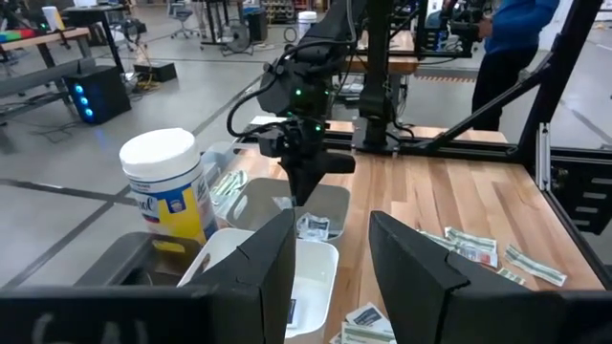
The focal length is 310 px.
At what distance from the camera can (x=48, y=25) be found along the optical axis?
2810 millimetres

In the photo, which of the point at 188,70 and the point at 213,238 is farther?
the point at 188,70

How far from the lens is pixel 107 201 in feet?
6.638

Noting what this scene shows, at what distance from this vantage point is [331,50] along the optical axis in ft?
1.502

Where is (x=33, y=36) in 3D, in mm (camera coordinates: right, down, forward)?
(-2342, -1180, 2624)

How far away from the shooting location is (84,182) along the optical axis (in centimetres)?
223.4

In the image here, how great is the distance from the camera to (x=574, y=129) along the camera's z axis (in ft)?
8.351

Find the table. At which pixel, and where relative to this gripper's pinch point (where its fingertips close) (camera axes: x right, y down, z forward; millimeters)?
(440, 196), offset (272, 27, 548)

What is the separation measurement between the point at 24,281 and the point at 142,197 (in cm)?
165.9

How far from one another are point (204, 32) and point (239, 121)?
358.4 cm

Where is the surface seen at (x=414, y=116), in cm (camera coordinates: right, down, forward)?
(100.4, -55.2, 291.0)

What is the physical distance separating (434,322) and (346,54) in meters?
0.460

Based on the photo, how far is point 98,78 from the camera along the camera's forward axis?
2996mm

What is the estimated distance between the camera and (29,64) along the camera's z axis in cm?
323.0

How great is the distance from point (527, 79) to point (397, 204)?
38.5 centimetres

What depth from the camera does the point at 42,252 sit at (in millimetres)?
1662

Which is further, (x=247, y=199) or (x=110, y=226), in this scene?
(x=110, y=226)

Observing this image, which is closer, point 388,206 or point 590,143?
point 388,206
